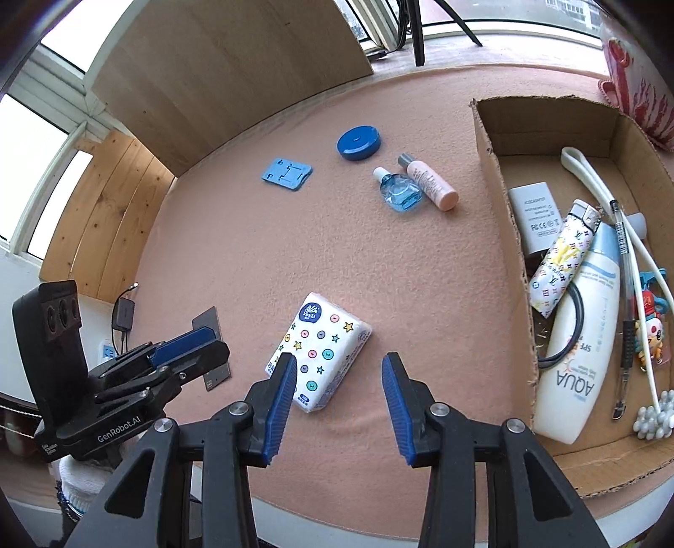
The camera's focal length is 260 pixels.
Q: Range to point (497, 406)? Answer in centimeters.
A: Roughly 13.7 centimeters.
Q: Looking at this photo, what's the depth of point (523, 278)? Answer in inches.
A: Roughly 3.9 inches.
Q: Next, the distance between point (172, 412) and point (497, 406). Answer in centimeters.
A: Roughly 38.3 centimeters.
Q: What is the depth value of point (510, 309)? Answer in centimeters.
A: Roughly 15.0 centimeters.
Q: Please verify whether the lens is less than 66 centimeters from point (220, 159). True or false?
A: True.
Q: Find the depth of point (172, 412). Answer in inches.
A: Roughly 11.3 inches.
